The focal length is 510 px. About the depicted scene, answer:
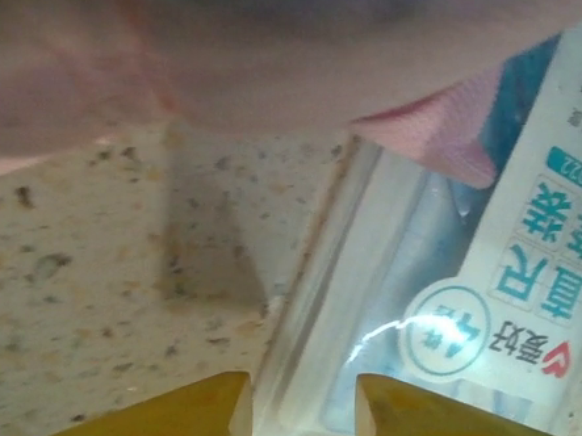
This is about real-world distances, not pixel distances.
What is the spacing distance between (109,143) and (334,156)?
0.042 metres

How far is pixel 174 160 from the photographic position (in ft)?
0.294

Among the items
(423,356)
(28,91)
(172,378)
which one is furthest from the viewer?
(423,356)

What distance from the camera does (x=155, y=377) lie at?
9.5cm

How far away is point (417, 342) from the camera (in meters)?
0.117

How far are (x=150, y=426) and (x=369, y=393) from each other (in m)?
0.033

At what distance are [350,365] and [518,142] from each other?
0.063 meters

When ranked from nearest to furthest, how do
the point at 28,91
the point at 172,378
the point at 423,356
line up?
the point at 28,91, the point at 172,378, the point at 423,356

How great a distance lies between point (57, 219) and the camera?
84 mm

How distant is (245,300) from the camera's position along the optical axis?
3.93 inches

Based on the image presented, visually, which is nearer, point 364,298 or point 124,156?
point 124,156

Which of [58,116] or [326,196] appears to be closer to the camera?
[58,116]

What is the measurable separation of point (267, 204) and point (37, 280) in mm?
42

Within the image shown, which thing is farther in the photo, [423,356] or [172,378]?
[423,356]

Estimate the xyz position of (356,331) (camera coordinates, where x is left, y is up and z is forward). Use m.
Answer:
(-0.014, -0.025, 0.111)

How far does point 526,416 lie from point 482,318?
0.113 feet

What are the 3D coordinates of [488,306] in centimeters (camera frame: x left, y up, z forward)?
(-4.7, -2.1, 12.2)

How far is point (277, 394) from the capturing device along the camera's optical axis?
0.106 meters

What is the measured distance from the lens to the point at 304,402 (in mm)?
109

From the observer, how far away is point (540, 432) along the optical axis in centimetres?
6.7

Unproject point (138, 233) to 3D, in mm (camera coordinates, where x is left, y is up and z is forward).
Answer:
(27, -3, 90)

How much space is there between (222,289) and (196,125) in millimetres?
31

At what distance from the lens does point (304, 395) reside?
0.356 ft
